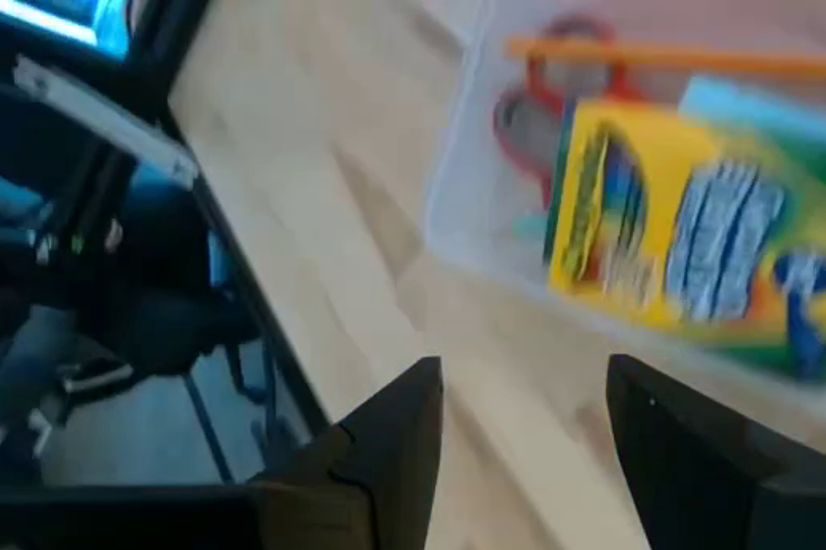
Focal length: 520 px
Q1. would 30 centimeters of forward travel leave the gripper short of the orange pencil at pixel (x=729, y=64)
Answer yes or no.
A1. No

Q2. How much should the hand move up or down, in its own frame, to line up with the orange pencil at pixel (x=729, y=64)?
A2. Up 6.7 centimeters

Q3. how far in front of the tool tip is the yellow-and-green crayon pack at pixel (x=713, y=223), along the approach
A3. About 6.6 centimeters

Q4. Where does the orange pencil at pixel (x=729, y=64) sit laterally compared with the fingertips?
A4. Right 8.7 centimeters

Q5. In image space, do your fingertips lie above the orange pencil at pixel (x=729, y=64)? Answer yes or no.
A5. No

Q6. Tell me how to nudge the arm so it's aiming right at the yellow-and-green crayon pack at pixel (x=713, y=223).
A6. Right 6.3 centimeters, up 1.7 centimeters

